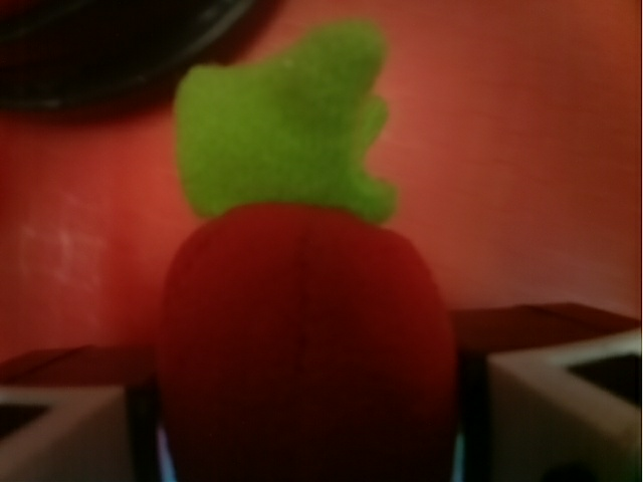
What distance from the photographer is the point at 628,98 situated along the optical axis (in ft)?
0.270

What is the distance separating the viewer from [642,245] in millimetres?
87
